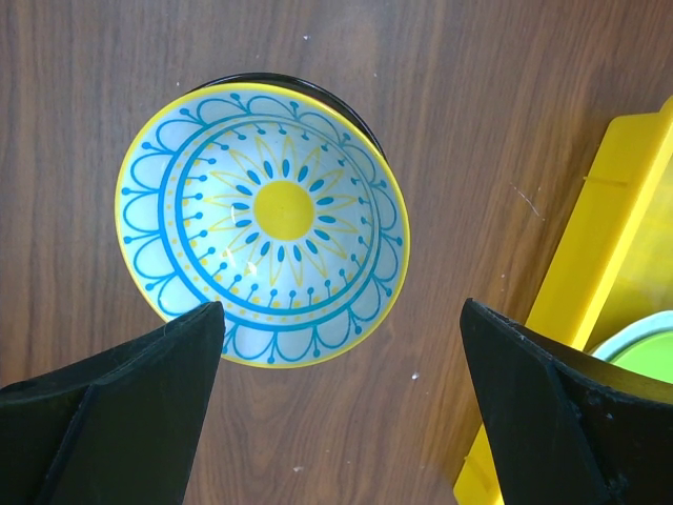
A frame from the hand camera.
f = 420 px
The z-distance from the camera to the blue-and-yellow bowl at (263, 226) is 212 mm.
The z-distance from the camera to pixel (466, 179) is 290 mm.
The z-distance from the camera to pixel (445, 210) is 293 mm.
